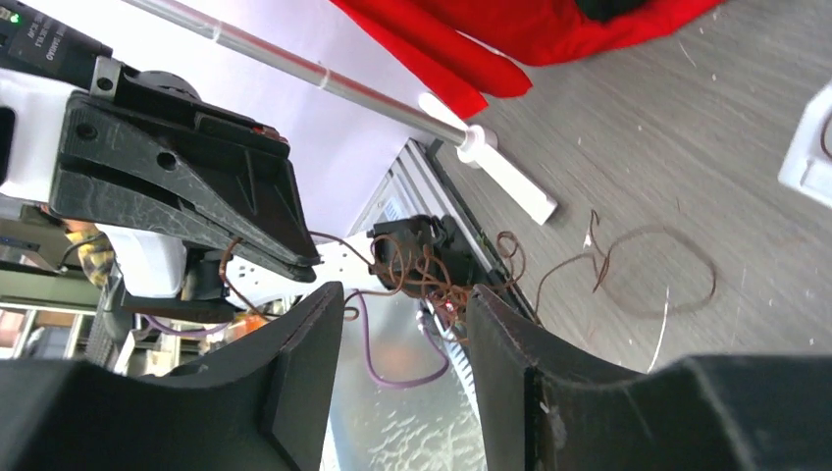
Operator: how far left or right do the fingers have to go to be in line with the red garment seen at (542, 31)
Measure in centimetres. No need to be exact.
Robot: right: 15 cm
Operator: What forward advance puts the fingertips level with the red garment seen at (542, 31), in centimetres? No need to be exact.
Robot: around 40 cm
